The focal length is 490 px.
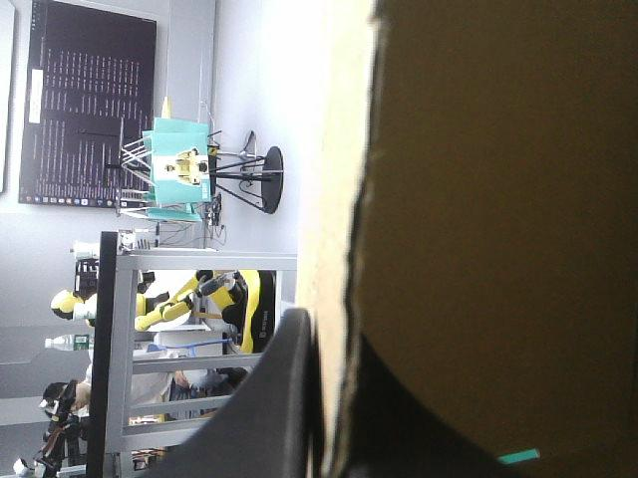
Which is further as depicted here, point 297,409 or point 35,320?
point 35,320

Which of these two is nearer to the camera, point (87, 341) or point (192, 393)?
point (87, 341)

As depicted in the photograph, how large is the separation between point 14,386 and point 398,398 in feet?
16.33

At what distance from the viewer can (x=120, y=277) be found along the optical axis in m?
1.59

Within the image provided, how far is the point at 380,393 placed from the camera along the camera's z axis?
79mm

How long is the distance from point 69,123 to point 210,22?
1633 millimetres

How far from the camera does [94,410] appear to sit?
151.3cm

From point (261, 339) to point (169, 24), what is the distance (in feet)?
10.58

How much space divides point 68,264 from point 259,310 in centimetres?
221.9

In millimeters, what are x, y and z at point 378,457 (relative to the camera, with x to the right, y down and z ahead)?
(8, 30, 61)

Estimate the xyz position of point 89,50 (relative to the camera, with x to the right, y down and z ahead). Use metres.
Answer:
(-2.055, -1.502, 4.546)

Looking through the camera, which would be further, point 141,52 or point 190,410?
point 141,52

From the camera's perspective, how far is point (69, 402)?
6.787 feet

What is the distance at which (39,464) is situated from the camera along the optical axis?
62.40 inches

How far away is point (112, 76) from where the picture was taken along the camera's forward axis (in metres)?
4.60

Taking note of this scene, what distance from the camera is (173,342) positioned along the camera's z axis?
11.064 feet

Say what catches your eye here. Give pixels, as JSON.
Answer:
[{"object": "board", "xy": [498, 199]}]

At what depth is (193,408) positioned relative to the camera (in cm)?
228.2
